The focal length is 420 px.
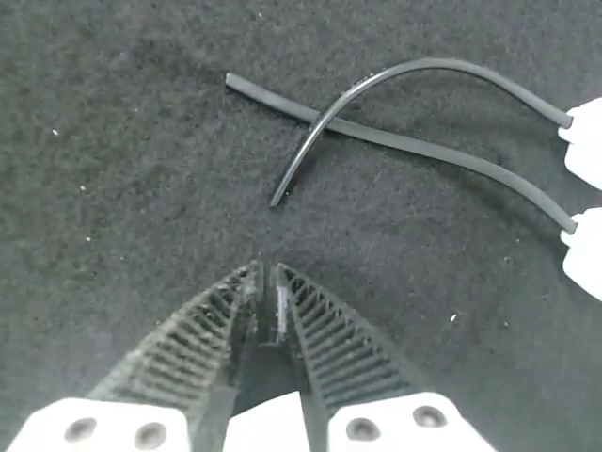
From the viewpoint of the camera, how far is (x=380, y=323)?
149 mm

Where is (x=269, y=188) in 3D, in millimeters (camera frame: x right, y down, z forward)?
(-14, -13, 145)

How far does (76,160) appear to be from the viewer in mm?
134

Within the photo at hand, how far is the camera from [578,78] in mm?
169

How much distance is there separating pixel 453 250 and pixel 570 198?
0.173 ft

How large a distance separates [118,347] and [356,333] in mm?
77

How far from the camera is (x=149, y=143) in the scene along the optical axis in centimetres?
13.8

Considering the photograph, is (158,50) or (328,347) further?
(158,50)

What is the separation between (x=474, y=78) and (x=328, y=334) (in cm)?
11.5

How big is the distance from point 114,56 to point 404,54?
0.10 meters

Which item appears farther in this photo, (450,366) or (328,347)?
(450,366)

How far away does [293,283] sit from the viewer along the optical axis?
0.12 meters

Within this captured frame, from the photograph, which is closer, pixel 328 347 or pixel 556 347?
pixel 328 347

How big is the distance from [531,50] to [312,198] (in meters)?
0.11

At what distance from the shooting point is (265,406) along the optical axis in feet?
0.43

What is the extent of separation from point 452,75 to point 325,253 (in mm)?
82

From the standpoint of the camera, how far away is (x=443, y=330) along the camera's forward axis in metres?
0.15

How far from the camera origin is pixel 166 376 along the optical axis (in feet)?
0.30

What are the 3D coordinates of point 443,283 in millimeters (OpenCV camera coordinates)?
(48, 21, 154)

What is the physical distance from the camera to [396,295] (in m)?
0.15

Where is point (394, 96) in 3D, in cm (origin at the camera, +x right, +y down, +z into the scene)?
(3.1, -4.7, 15.4)
